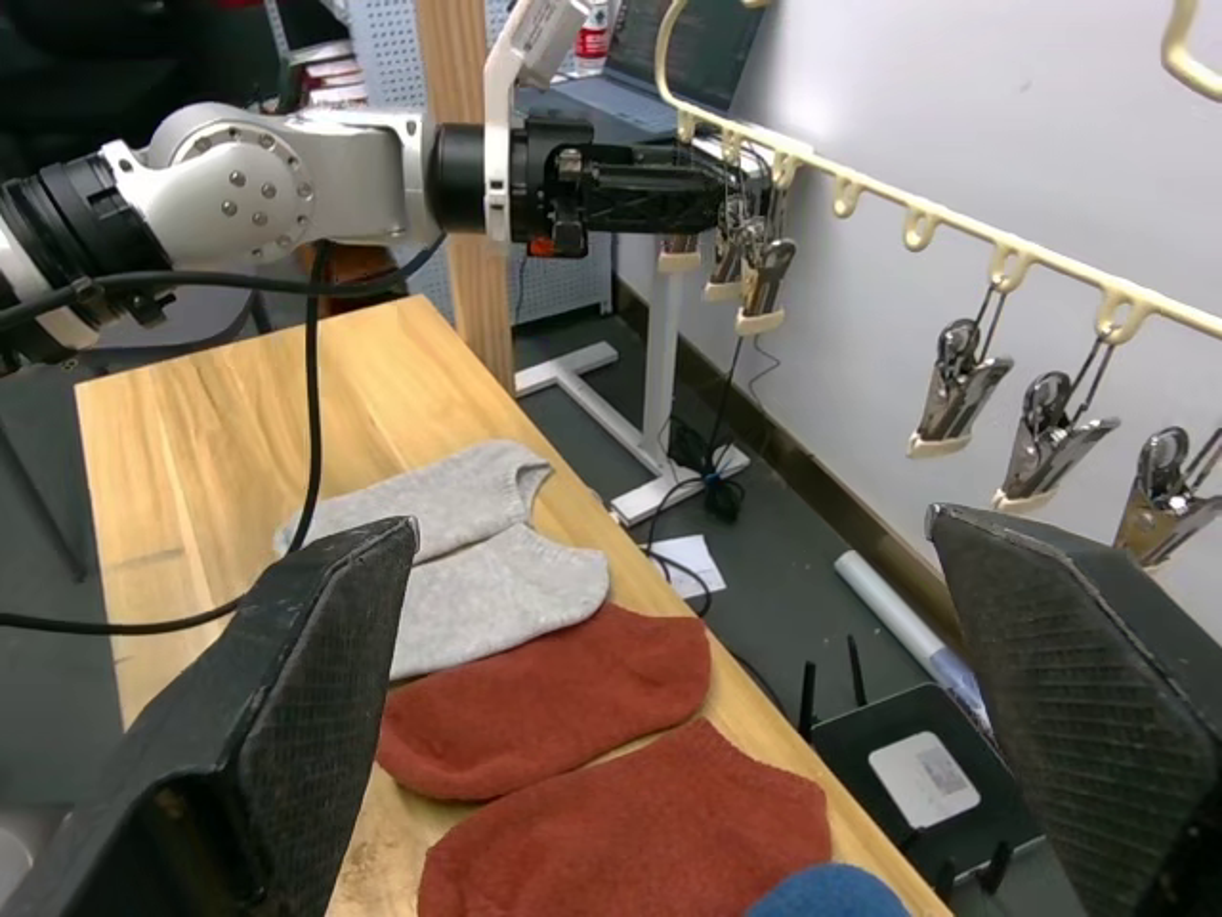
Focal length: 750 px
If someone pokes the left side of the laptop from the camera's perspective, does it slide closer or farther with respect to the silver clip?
closer
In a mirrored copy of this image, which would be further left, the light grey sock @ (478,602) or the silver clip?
the silver clip
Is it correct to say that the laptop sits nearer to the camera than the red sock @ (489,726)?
no
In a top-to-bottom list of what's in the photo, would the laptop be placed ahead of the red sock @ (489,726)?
yes
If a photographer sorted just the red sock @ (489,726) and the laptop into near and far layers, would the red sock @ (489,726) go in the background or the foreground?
the foreground
